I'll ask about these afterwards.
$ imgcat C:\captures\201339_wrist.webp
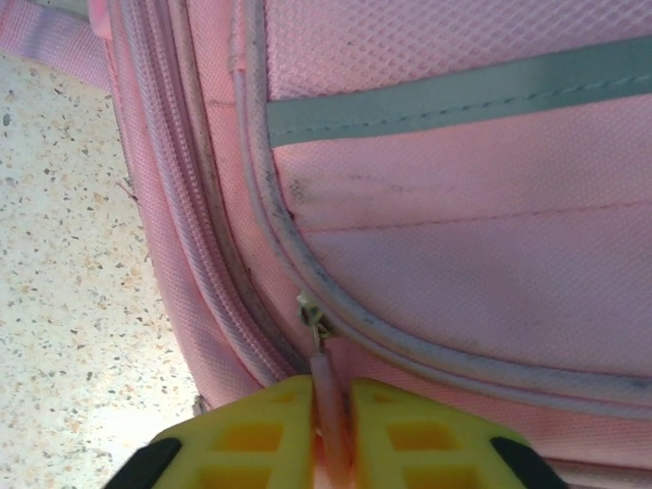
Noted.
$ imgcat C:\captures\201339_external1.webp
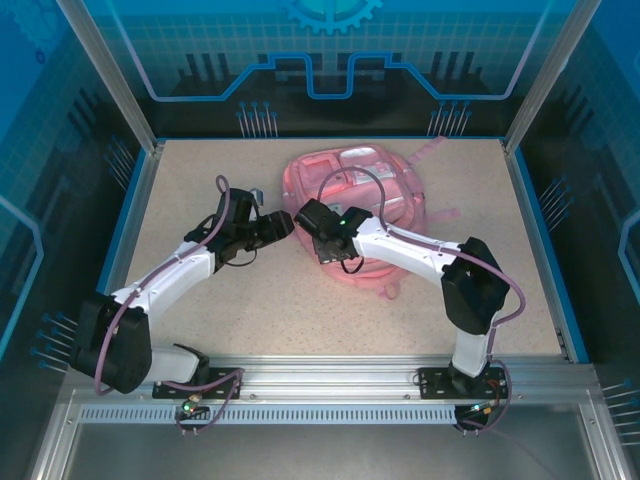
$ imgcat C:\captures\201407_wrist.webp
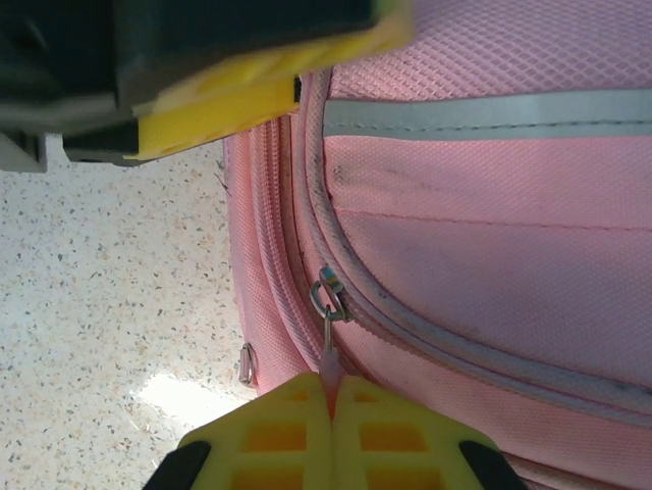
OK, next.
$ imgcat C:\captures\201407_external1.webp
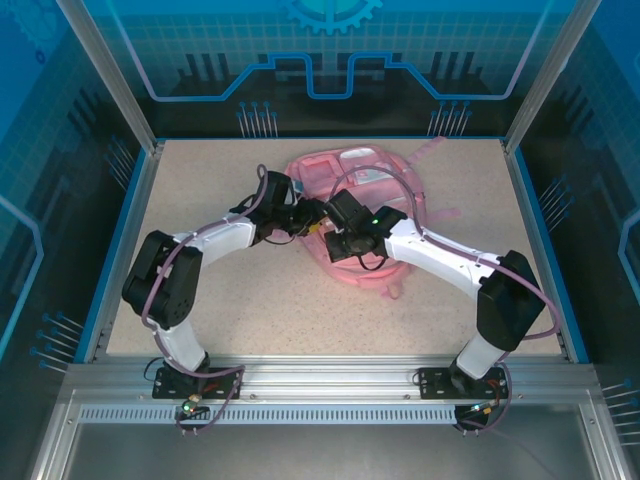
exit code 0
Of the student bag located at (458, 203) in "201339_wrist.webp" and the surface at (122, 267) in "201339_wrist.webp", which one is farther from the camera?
The surface at (122, 267) in "201339_wrist.webp" sits farther back.

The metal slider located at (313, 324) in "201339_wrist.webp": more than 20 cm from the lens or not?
Nope.

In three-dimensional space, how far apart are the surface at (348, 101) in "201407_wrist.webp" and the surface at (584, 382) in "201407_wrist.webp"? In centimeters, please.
Estimated: 9.4 cm.

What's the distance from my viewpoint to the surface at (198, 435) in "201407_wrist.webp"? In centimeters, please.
I'd estimate 6.6 cm.

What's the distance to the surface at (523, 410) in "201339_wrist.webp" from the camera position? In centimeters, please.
About 8.2 cm from the camera.

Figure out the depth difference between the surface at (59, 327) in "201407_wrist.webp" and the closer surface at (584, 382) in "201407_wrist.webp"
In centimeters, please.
Around 14.4 cm deeper.

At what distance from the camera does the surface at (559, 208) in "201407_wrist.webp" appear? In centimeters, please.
It's 9.5 cm away.

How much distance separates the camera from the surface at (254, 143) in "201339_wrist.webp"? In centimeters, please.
The surface at (254, 143) in "201339_wrist.webp" sits about 8.3 cm away.

